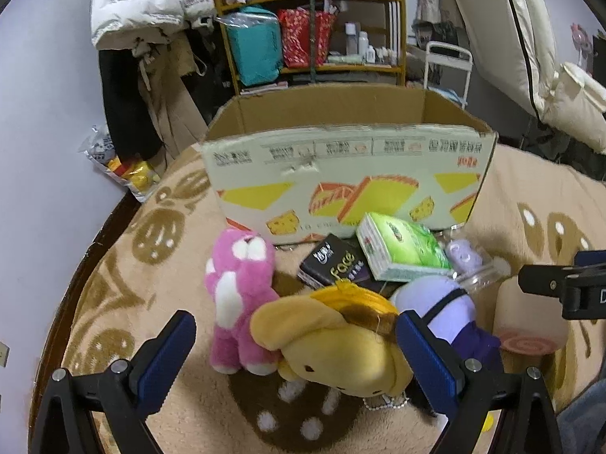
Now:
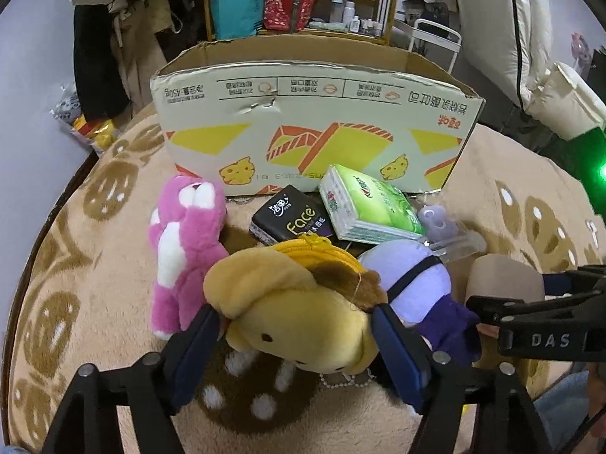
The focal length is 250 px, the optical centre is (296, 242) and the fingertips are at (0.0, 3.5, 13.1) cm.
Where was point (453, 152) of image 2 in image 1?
[474, 187]
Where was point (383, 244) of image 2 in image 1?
[414, 281]
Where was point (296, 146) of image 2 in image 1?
[334, 199]
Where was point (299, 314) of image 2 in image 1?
[333, 348]
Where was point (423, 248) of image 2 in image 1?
[451, 281]
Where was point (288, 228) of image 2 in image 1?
[331, 272]
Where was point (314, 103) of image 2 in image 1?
[348, 162]
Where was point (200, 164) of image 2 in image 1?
[249, 218]
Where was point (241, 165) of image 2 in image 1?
[286, 217]
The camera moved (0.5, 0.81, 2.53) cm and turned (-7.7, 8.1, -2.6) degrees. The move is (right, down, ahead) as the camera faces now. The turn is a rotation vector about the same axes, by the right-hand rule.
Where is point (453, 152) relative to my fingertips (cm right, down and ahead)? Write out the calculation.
Match in image 1: (474, 187)
Lens distortion: too large to triangulate
Estimated depth ≈ 17.7 cm
Right of the camera ≈ 13.8 cm
Down from the camera ≈ -7.9 cm
From the fingertips = (right, down, depth) - fingertips = (13.8, -7.9, 17.7) - (0.0, 3.5, 13.1) = (13.8, -11.4, 4.6) cm
Would the fingertips close on that exact spot? no
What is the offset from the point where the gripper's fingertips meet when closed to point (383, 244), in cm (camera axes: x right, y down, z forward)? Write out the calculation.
Match in image 1: (414, 281)
Lens distortion: too large to triangulate
Estimated depth ≈ 15.7 cm
Right of the camera ≈ 5.7 cm
Down from the camera ≈ 0.2 cm
From the fingertips = (right, down, depth) - fingertips = (5.7, 0.2, 15.7) - (0.0, 3.5, 13.1) = (5.7, -3.3, 2.6) cm
Would the fingertips close on that exact spot? no
